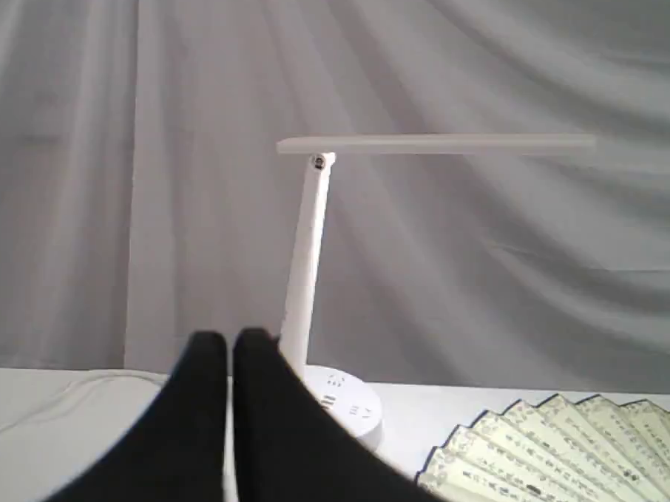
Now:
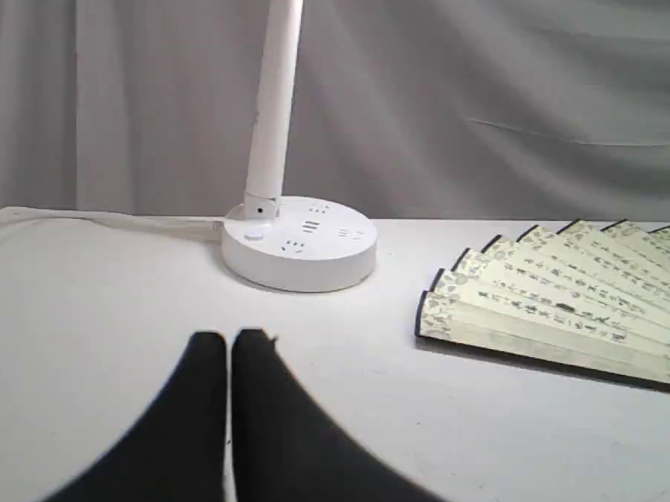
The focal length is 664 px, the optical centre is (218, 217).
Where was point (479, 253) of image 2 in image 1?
[467, 430]
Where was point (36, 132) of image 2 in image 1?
[93, 250]
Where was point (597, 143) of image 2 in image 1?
[608, 267]
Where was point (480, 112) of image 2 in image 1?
[495, 236]
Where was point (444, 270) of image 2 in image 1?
[436, 447]
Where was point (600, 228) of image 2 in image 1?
[575, 402]
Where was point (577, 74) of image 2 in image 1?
[587, 205]
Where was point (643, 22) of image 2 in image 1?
[648, 160]
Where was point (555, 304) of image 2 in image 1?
[525, 485]
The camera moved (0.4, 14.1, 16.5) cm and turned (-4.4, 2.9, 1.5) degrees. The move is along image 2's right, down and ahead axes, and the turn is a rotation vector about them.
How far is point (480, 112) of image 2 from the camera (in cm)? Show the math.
Match in image 1: (495, 236)
Lens distortion: small
Without the rotation = (495, 236) rotated by (4.4, -2.9, -1.5) degrees = (456, 178)
Parallax in y = 178 - 112 = 66 px
Pixels from centre = 178 - 217 = -39 px
Depth = (focal length × move down - pixels from centre × move ahead) / parallax = (664 × 14.1 - (-39) × 16.5) / 66 = (9362.4 - (-643.5)) / 66 = 10005.9 / 66 = 151.6 cm
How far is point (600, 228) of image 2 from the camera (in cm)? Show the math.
Match in image 1: (575, 402)
Lens distortion: small
Without the rotation = (575, 402) rotated by (4.4, -2.9, -1.5) degrees = (531, 336)
Parallax in y = 336 - 228 = 108 px
Pixels from centre = 336 - 217 = 119 px
Depth = (focal length × move down - pixels from centre × move ahead) / parallax = (664 × 14.1 - 119 × 16.5) / 108 = (9362.4 - 1963.5) / 108 = 7398.9 / 108 = 68.5 cm
